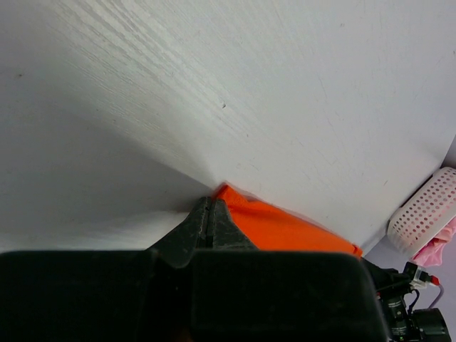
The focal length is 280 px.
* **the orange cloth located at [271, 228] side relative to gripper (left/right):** right
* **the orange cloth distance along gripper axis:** 21 millimetres
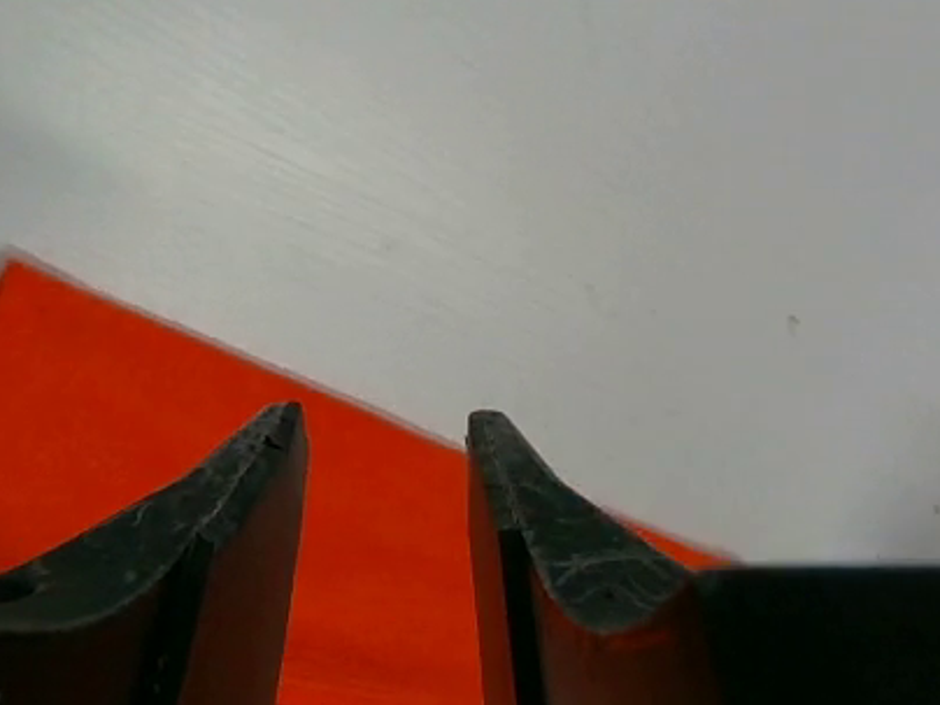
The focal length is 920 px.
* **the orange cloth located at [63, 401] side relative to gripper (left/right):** left
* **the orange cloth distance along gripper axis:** 81 millimetres
